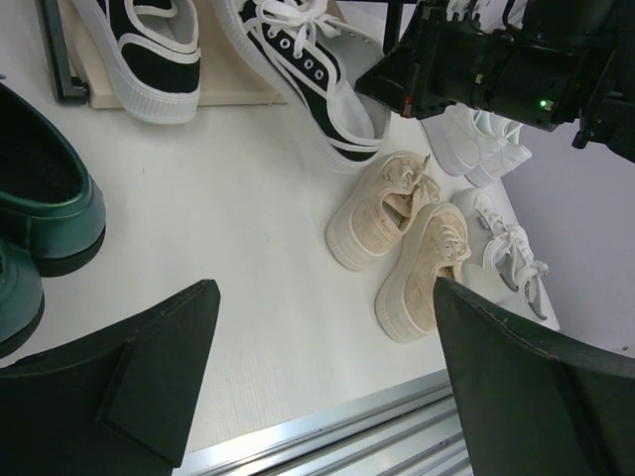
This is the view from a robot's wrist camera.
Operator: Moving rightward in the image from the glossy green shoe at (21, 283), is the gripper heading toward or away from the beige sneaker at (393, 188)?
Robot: Toward.
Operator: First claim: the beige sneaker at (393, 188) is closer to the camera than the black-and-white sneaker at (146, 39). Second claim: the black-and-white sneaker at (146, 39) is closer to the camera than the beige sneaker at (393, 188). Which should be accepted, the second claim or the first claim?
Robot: The second claim.
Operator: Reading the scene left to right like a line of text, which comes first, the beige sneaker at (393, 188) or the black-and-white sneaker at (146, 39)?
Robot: The black-and-white sneaker.
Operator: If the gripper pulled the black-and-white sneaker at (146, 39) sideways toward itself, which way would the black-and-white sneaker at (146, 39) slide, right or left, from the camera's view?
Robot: Right.
